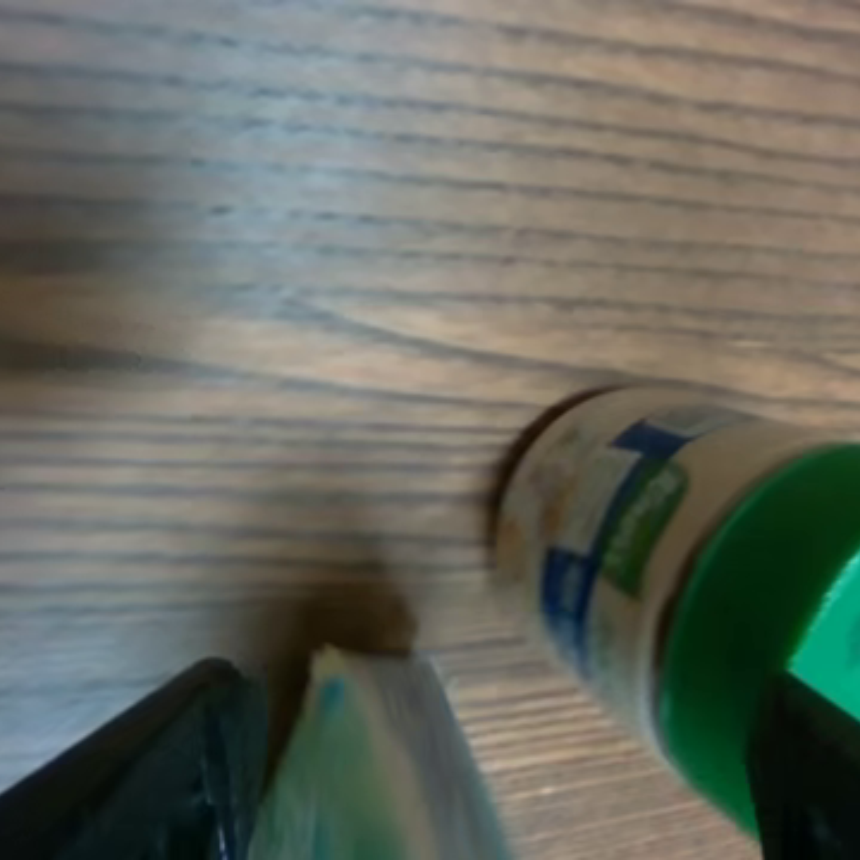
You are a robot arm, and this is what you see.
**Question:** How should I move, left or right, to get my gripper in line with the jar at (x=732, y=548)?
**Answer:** right

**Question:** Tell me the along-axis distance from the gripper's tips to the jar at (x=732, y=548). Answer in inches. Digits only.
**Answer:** 0.9

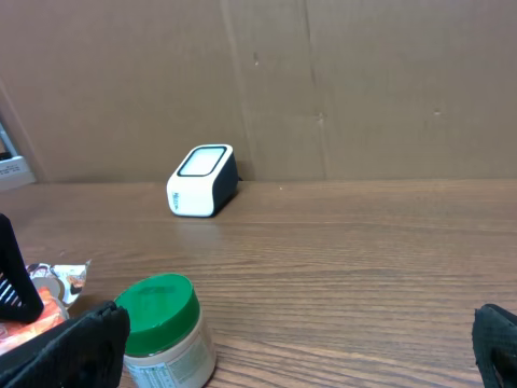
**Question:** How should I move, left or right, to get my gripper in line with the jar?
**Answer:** left

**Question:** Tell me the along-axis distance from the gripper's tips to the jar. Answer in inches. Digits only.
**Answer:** 4.4

